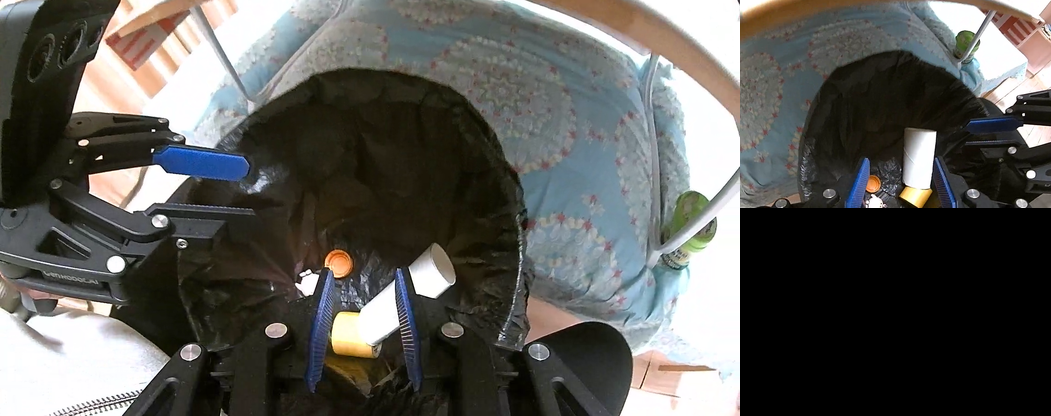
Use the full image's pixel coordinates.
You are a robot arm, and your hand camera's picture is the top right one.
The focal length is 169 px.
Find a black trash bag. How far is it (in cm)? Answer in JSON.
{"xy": [847, 107], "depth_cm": 16.3}
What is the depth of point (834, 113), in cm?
14.9
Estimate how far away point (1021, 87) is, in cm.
136.2
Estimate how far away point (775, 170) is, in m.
0.24
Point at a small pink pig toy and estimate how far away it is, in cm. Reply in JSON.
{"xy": [875, 204], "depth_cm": 25.8}
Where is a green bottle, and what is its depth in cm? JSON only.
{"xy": [965, 46], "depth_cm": 42.5}
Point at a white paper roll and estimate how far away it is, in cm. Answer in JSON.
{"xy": [918, 161], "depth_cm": 27.5}
